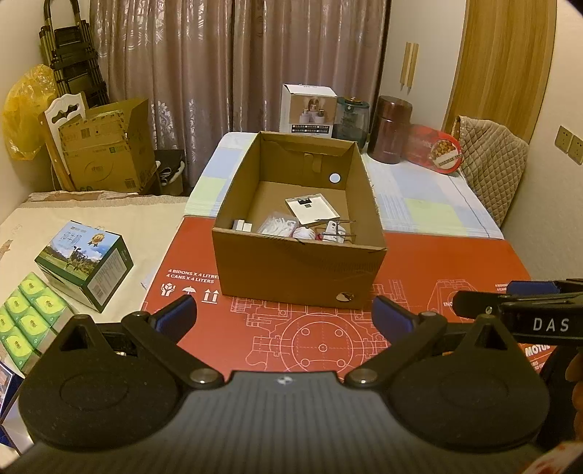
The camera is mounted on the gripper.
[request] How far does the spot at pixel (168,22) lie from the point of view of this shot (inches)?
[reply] 45.5 in
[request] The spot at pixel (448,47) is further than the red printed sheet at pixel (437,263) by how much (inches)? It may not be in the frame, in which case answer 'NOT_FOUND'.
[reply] 7.8 in
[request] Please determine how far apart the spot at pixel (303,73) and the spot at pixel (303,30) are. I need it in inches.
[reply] 10.7 in
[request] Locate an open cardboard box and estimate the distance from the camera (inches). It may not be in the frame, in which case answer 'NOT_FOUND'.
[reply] (292,270), 13.4 in
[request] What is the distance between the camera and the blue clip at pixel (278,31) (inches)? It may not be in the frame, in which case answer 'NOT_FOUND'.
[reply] NOT_FOUND
